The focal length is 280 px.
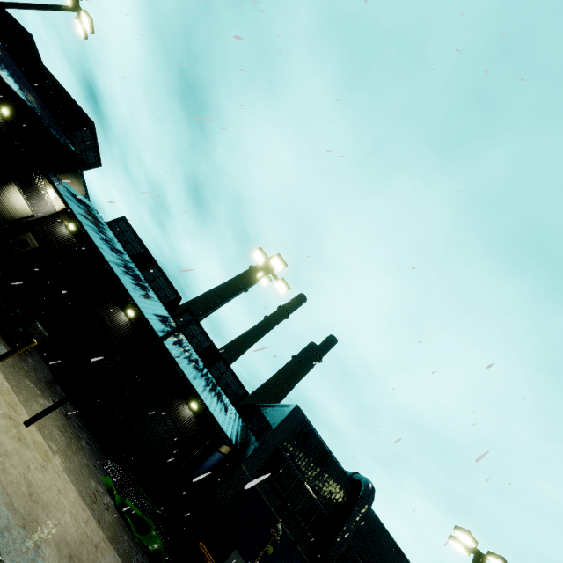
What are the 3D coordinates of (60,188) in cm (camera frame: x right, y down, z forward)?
(-1585, -665, 2017)

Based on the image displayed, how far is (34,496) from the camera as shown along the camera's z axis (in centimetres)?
620

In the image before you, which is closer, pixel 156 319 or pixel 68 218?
pixel 156 319

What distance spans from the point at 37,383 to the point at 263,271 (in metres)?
10.9

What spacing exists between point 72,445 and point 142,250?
21.7 metres

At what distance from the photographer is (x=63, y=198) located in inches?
764

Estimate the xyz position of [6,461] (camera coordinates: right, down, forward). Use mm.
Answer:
(-5894, 3857, 6035)

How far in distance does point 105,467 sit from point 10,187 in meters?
20.3

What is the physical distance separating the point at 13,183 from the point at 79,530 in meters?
23.3

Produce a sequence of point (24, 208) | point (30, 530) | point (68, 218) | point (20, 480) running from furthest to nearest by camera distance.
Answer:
point (68, 218) > point (24, 208) > point (20, 480) > point (30, 530)

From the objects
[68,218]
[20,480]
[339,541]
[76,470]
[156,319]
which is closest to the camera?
[20,480]

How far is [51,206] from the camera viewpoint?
23688mm

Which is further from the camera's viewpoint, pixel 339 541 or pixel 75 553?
pixel 339 541

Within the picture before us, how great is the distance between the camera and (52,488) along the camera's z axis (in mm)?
7160

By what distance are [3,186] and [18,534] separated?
23848 mm

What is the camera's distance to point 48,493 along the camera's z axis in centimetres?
683

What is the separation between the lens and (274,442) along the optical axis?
1789 cm

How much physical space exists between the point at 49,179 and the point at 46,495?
67.3 feet

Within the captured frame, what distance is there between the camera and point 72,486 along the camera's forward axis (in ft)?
27.5

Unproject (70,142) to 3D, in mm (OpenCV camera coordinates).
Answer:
(-15916, -10533, 21266)

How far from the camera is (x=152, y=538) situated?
11977 millimetres

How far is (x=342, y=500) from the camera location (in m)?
18.5

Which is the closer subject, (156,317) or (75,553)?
(75,553)
